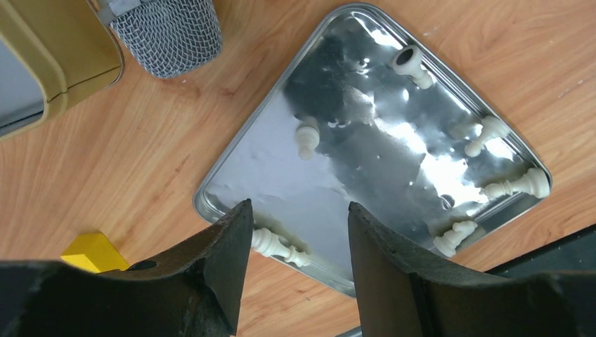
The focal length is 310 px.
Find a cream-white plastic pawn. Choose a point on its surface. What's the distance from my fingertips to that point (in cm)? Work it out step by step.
Where the fingertips would meet: pixel (300, 207), depth ≈ 14.9 cm
Cream-white plastic pawn: pixel (406, 62), depth ≈ 15.3 cm
Forward = object depth - fingertip depth = 15.3 - 14.9 = 0.4 cm
Right of the fingertips ≈ 5.3 cm
Down from the fingertips ≈ -7.2 cm
Straight-line distance = sqrt(forward^2 + right^2 + down^2) = sqrt(0.4^2 + 5.3^2 + (-7.2)^2) = 8.9 cm
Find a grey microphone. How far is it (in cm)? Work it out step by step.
Location: (168, 31)
Opposite edges: (120, 39), (221, 39)
Apparent size = 221 - 120 = 101 px
Physical size ≈ 4.2 cm
Distance = focal length * physical size / apparent size = 310 * 4.2 / 101 = 12.9 cm
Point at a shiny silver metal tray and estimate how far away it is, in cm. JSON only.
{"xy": [390, 163], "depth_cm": 20.3}
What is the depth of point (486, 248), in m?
0.246
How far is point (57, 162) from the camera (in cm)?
22.6
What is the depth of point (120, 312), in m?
0.044
